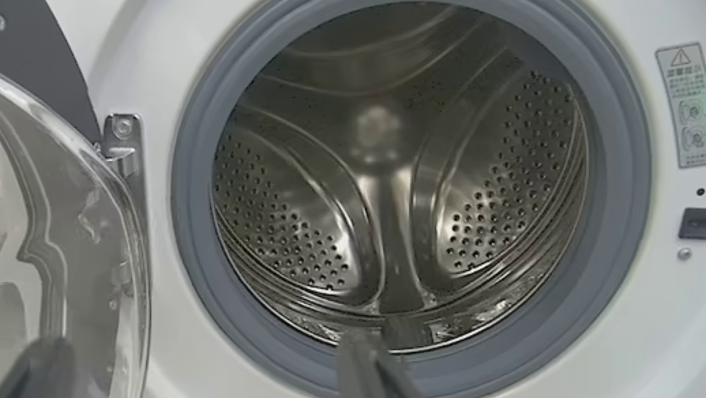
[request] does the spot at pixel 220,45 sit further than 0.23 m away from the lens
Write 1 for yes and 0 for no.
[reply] 1
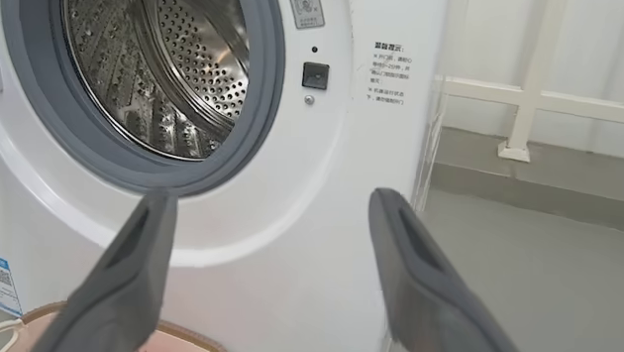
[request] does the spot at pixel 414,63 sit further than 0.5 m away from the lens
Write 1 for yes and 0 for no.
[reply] 0
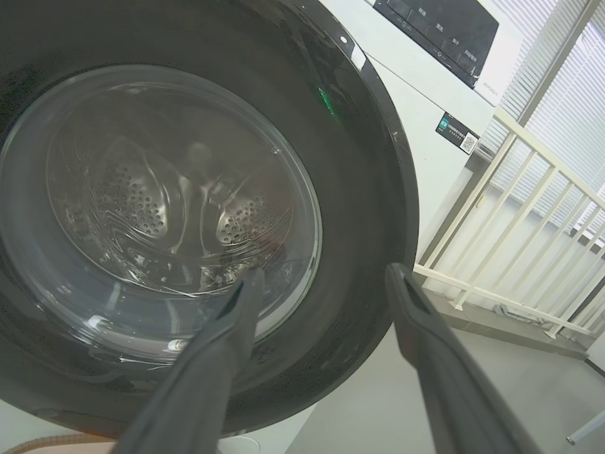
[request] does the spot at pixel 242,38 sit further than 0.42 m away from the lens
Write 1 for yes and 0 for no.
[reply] 0
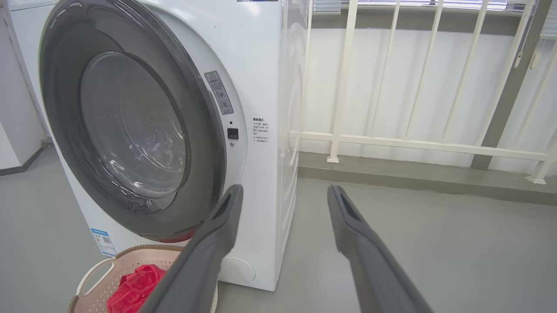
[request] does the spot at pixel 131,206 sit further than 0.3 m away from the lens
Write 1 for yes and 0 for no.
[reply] 1
